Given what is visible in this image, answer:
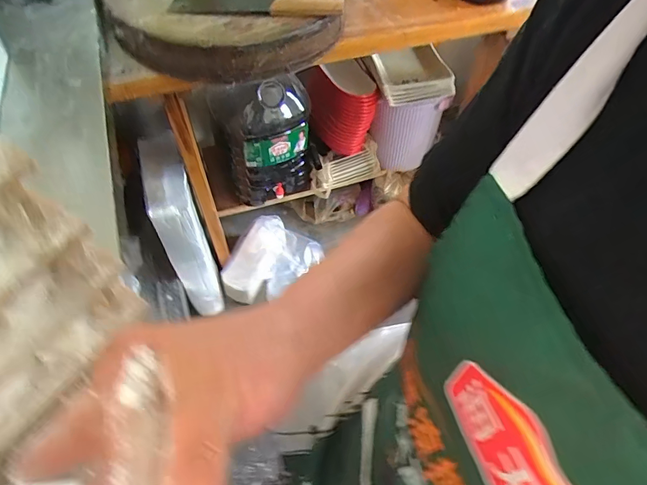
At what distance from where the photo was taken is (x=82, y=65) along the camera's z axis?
0.599 meters

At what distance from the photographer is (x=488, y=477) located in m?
0.204

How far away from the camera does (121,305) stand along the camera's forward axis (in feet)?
1.162

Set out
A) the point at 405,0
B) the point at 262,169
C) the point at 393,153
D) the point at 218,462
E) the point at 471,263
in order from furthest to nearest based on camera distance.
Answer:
the point at 393,153 > the point at 262,169 > the point at 405,0 > the point at 471,263 > the point at 218,462

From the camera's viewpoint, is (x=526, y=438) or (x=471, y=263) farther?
(x=471, y=263)

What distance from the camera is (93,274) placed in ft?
1.035

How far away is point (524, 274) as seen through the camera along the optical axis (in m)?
0.195

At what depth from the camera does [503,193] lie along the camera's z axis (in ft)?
0.713

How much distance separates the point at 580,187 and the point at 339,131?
41.96 inches

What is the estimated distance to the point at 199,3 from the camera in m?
0.699

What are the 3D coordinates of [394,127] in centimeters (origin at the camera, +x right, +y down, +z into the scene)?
(21.3, -34.6, 126.8)

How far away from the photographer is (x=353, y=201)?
4.967 ft

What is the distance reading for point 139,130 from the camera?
1035mm

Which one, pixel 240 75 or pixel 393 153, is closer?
pixel 240 75

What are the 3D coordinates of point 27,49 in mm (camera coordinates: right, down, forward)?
(-435, -283, 620)

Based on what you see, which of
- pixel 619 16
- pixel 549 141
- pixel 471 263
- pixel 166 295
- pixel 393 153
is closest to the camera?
pixel 619 16

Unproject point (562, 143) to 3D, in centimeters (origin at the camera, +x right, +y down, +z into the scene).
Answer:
(10.9, -4.6, 19.4)

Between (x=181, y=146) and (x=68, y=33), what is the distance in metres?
0.262

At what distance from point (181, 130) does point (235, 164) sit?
27.9cm

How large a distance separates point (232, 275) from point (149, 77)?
64.3cm

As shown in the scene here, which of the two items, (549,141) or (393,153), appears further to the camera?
(393,153)

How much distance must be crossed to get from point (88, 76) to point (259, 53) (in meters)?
0.251

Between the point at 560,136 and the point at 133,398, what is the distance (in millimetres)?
210
